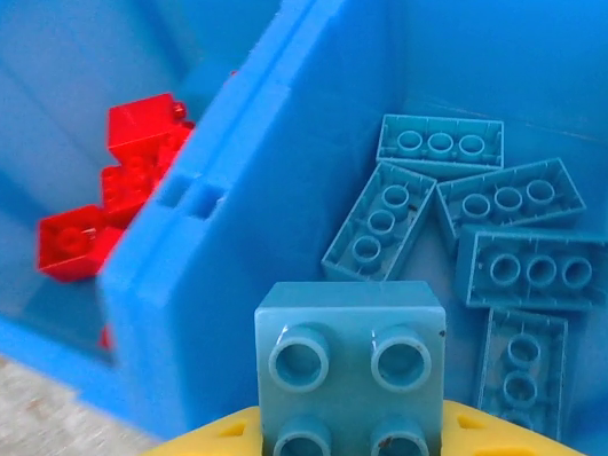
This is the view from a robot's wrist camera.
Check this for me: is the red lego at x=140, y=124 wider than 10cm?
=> no
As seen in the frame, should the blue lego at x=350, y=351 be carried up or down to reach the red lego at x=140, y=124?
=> up
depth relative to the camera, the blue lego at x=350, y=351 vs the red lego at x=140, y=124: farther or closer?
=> closer
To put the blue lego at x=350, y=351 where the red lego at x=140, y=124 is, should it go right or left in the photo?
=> left
